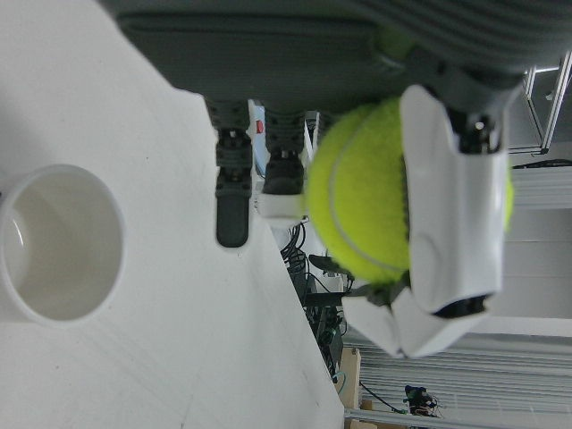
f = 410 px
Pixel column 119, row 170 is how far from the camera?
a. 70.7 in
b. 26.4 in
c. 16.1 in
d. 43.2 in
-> c
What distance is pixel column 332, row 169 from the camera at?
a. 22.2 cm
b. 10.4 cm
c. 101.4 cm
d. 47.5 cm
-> b
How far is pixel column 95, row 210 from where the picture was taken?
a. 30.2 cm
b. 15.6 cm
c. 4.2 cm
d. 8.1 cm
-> a
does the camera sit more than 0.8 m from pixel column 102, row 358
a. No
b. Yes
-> a
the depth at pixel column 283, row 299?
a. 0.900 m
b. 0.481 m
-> a
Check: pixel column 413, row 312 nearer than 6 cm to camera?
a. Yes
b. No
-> b
